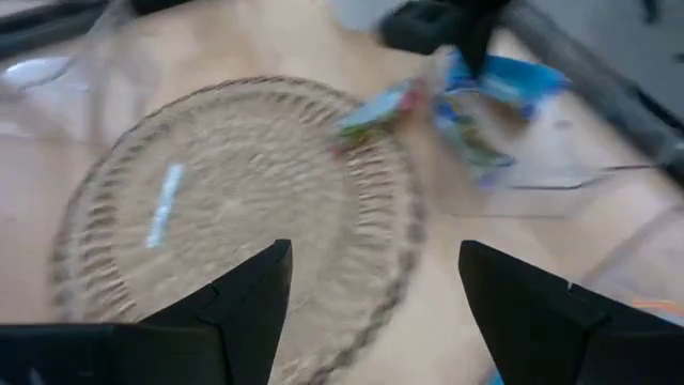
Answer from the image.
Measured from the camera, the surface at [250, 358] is 0.070 m away.
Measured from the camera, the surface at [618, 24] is 1.709 m away.
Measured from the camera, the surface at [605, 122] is 0.388 m away.
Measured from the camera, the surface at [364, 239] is 0.333 m away.
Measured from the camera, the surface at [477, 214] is 0.343 m away.
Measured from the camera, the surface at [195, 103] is 0.437 m away.
